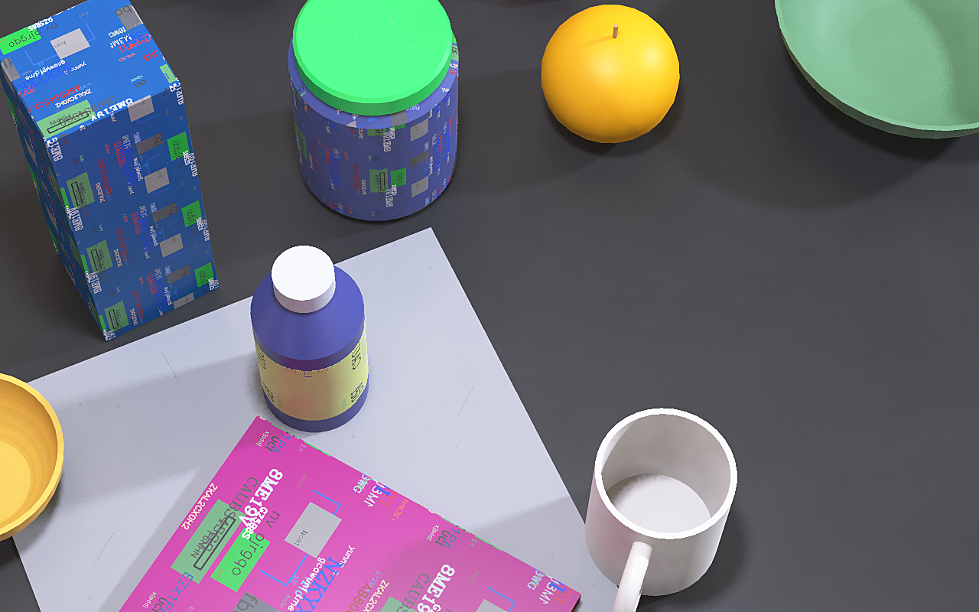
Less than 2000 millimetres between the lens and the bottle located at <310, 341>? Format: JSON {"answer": true}
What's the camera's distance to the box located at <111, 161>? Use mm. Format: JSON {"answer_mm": 981}
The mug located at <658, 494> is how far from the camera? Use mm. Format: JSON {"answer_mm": 1075}
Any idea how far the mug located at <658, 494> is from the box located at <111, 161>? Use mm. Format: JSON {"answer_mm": 327}
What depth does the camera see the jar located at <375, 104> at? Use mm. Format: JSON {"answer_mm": 1054}
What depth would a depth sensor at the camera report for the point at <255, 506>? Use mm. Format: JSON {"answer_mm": 1060}
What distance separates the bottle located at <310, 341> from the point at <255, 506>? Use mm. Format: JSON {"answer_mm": 102}
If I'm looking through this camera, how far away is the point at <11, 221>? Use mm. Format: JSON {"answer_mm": 1150}
